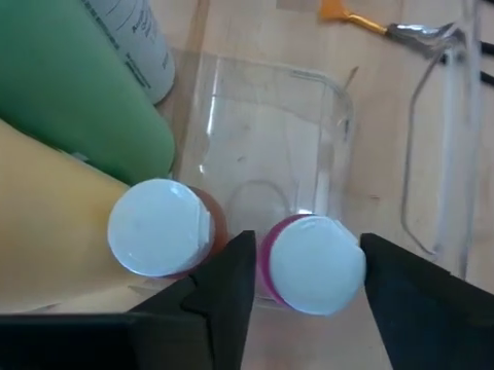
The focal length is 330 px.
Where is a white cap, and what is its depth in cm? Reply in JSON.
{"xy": [313, 261], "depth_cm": 9.3}
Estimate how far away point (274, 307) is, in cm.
18.8
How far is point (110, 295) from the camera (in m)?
0.183
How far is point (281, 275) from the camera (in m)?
0.092
